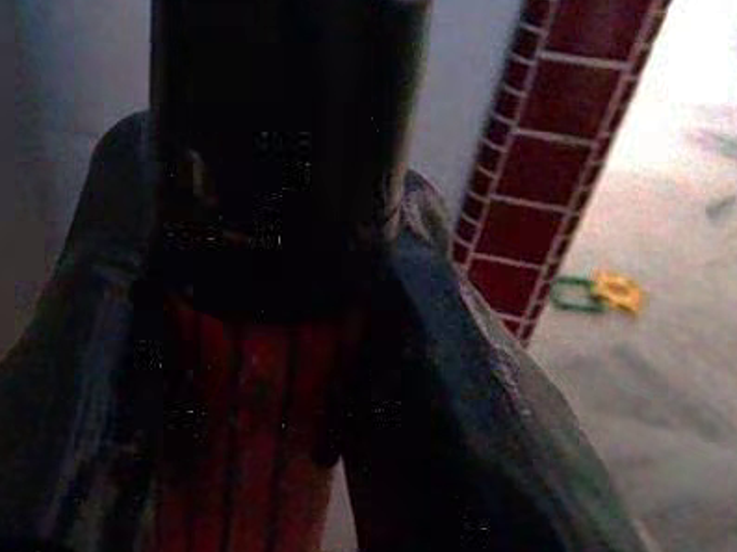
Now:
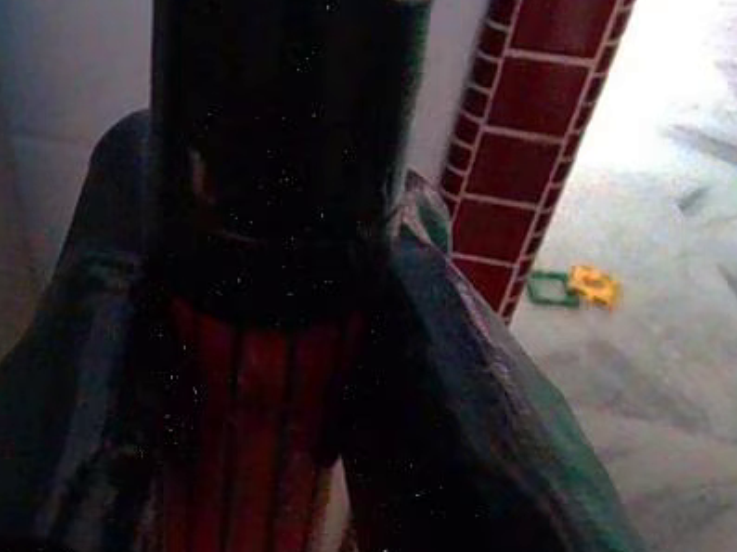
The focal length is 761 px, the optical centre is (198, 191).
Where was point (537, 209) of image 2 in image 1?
[567, 211]
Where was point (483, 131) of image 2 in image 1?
[514, 132]
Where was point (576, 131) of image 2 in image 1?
[608, 134]
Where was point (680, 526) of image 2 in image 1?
[704, 537]
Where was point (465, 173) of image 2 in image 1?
[494, 175]
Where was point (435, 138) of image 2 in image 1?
[464, 139]
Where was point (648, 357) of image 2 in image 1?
[674, 365]
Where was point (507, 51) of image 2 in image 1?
[540, 53]
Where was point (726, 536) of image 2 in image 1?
out of view
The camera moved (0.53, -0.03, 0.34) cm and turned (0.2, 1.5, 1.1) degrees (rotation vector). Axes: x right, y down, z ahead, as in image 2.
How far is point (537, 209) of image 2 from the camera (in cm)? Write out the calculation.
In image 1: (567, 211)
Lens distortion: small
With the camera's turn undone = (567, 211) rotated by (-0.2, -1.5, -1.1) degrees = (543, 207)
Disparity in x = 543 - 537 = 6 px, too small to triangulate
Depth by eye: about 43.4 cm
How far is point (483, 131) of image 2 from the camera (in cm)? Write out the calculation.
In image 1: (514, 132)
Lens distortion: small
With the camera's turn undone = (514, 132) rotated by (-0.2, -1.5, -1.1) degrees = (490, 129)
Disparity in x = 490 - 483 = 7 px, too small to triangulate
Depth by eye: about 41.6 cm
